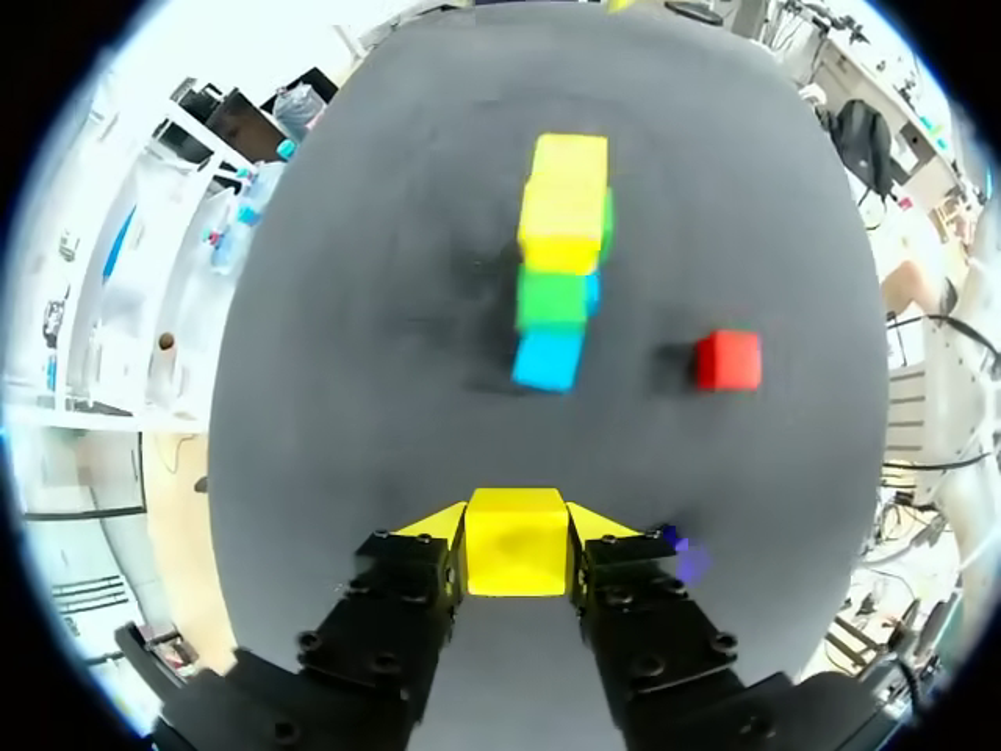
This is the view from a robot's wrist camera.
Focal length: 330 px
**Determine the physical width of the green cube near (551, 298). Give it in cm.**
3.0 centimetres.

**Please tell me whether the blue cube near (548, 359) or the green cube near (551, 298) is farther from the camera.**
The blue cube.

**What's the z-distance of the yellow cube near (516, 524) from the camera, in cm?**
9.1 centimetres.

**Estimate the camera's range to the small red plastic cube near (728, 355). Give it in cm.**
15.7 centimetres.

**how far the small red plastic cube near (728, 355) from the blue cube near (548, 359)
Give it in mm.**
103 millimetres.

